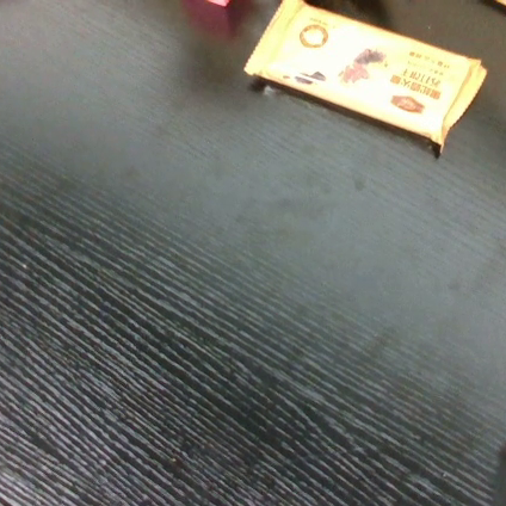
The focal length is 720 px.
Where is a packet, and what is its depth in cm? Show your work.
Pixel: (417, 86)
Edge pixels: (267, 30), (467, 106)
Apparent size = √((467 - 267)² + (106 - 30)²) = 214 px
True size ≈ 13.8 cm
Distance = focal length · true size / apparent size = 720 · 13.8 / 214 = 46.4 cm
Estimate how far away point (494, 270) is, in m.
0.425
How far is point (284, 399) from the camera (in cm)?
40.4
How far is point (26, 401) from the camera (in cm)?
41.2
